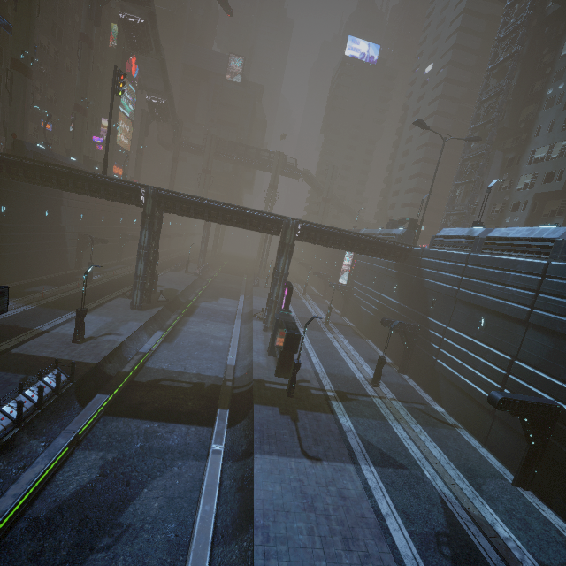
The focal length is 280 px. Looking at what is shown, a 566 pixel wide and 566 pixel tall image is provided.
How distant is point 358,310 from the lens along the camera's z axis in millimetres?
40000

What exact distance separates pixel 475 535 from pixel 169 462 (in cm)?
1339

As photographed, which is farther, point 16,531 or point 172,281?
point 172,281

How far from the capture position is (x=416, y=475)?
46.5ft

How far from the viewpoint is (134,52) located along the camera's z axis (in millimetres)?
47375

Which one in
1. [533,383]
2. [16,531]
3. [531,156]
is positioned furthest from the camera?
[531,156]

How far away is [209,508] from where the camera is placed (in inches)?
423

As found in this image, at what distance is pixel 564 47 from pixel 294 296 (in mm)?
46601

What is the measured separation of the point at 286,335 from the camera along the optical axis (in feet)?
64.9

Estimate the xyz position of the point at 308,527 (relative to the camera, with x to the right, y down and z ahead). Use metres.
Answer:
(0.93, 9.03, 10.45)

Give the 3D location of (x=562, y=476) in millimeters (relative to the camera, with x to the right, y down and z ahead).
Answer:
(13526, 9367, 13719)

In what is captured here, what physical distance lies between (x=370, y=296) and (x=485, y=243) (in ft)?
55.6

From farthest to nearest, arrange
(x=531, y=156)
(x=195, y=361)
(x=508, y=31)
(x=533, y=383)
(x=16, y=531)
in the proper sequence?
(x=508, y=31)
(x=531, y=156)
(x=195, y=361)
(x=533, y=383)
(x=16, y=531)

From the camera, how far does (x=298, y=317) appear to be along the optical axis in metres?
38.3

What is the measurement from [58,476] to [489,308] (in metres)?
25.1

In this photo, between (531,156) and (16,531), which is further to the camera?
(531,156)

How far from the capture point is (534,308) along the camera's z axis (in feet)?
54.3

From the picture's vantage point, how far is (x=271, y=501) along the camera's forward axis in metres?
11.1

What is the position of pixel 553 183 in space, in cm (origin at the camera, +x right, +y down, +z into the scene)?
(2945, -1084, 3084)

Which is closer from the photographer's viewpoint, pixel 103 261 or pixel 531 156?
pixel 531 156

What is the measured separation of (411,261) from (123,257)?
49781 mm

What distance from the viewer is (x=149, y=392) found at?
1794 cm

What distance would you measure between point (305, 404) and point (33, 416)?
14.0m
